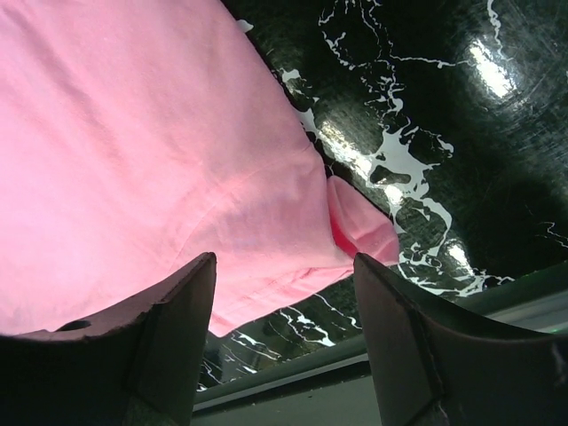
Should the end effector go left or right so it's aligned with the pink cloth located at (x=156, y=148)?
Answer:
Left.
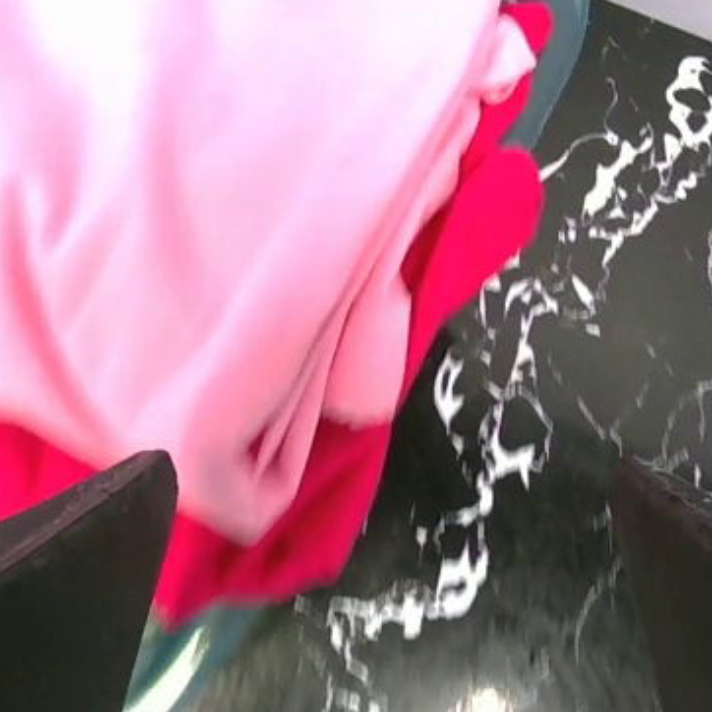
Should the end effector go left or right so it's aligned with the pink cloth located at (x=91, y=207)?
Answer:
Left.
